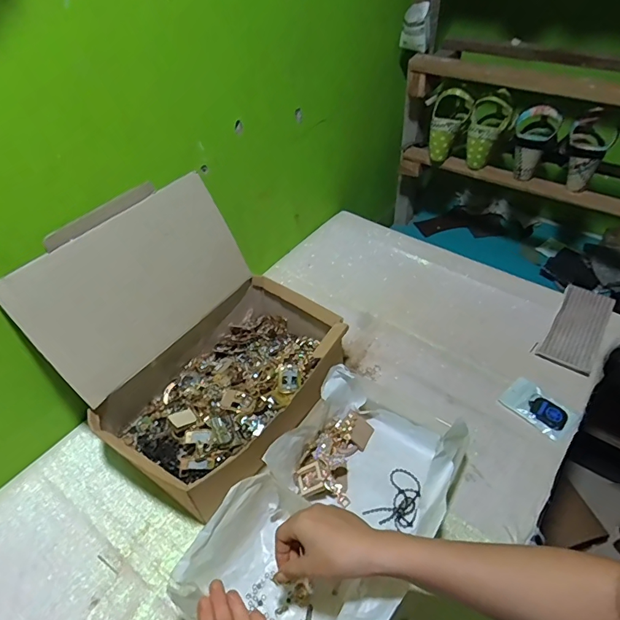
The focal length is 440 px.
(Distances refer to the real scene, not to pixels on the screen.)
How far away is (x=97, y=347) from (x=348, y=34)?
2.339 ft

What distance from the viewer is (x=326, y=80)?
83.5 cm

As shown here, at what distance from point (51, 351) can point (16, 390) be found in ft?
0.317

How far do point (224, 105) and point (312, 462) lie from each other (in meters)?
0.527

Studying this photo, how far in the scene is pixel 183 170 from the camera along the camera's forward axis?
0.640 m

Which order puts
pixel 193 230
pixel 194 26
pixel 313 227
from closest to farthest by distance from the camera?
pixel 194 26 → pixel 193 230 → pixel 313 227

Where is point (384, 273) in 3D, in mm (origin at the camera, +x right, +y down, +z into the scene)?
(147, -72, 867)

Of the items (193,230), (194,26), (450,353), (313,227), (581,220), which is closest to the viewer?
(194,26)

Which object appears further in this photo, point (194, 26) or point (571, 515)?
point (571, 515)

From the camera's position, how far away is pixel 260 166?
76.8cm

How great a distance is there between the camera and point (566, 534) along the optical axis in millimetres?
1105

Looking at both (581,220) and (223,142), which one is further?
(581,220)

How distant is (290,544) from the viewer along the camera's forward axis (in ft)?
1.475

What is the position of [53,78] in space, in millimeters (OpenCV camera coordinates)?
(-270, -244, 463)

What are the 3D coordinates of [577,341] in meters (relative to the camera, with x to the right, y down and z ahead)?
(0.439, 0.051, 0.720)

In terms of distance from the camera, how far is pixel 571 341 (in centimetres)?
71.9

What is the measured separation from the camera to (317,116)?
836 millimetres

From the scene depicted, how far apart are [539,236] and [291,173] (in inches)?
26.89

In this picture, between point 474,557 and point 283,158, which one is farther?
point 283,158

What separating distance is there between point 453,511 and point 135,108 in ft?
2.143

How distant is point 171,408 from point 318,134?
1.909 feet

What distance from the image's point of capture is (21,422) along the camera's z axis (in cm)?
59.6

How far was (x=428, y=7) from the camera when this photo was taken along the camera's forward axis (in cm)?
86.1
